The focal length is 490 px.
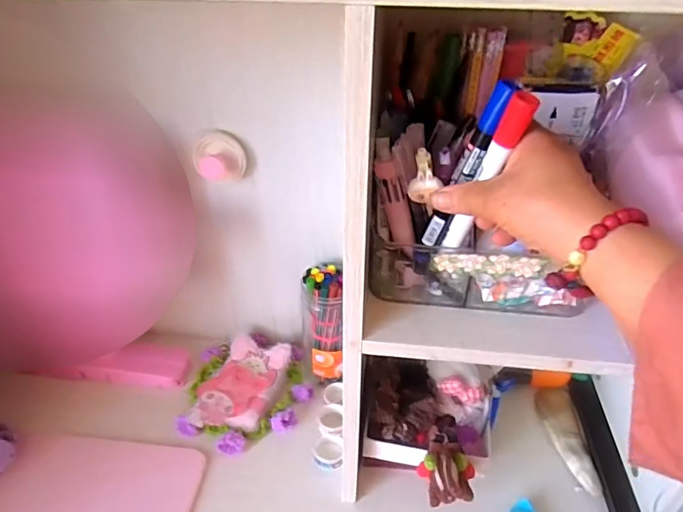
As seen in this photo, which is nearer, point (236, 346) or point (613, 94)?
point (613, 94)

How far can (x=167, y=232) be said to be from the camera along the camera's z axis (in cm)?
79.4

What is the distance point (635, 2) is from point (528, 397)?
521mm

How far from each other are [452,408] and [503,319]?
17.5 cm

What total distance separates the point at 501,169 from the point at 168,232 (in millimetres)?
613

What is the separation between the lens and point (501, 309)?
1.317 feet

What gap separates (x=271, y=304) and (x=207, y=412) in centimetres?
15.9

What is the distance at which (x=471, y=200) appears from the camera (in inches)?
12.36

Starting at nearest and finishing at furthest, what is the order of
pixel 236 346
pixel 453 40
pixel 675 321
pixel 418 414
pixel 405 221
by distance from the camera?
pixel 675 321, pixel 405 221, pixel 453 40, pixel 418 414, pixel 236 346

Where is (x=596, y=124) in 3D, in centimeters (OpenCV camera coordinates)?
(20.7, -10.7, 40.2)

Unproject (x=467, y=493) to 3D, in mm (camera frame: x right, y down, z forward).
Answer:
(118, 222, 463)

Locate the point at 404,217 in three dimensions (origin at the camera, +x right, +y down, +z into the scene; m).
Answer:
(0.048, -0.029, 0.375)

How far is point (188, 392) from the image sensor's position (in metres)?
0.625

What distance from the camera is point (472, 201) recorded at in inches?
12.33

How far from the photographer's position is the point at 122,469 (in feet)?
1.726

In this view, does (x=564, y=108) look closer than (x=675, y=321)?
No

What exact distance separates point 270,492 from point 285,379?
145 millimetres

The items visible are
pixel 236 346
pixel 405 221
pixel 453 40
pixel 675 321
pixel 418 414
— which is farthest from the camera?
pixel 236 346

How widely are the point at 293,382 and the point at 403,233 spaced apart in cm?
33.4

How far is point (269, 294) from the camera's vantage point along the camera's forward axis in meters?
0.650

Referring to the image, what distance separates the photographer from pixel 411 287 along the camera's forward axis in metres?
0.408

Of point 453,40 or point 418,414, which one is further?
point 418,414

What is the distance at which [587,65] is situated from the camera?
408mm
